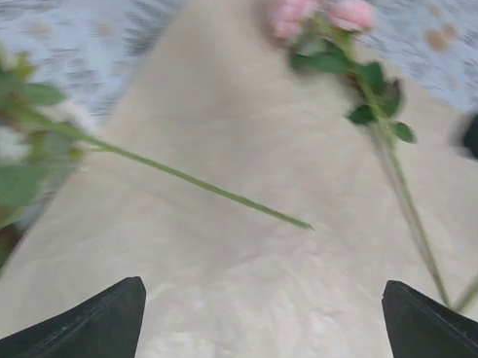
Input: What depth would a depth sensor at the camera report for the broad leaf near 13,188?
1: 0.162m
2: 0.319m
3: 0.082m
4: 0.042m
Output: 2
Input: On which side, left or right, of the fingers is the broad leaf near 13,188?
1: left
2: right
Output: 1
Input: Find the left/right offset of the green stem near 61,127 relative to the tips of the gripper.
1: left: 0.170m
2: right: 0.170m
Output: 1
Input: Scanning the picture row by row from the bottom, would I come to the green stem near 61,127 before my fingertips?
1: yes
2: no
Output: 2
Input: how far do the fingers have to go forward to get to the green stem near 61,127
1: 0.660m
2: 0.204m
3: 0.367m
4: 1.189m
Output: 2
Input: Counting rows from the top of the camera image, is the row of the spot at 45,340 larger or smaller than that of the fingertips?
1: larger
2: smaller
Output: 1
